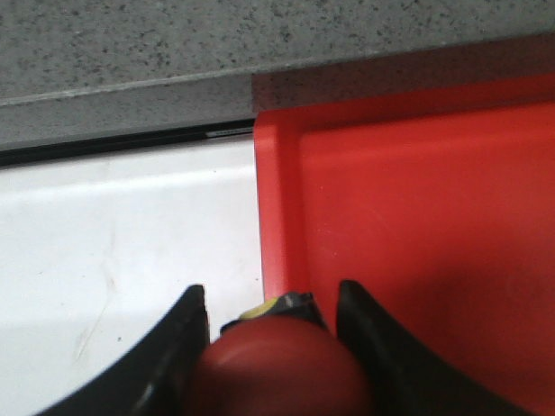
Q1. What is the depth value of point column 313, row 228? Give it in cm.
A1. 26.8 cm.

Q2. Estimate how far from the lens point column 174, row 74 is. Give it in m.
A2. It's about 0.201 m away.

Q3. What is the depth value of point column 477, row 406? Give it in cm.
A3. Depth: 6.4 cm.

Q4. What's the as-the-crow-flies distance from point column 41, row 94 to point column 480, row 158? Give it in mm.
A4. Around 241 mm, point to point.

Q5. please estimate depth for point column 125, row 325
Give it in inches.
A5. It's roughly 10.6 in from the lens.

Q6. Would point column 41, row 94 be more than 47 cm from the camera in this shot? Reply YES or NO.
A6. NO

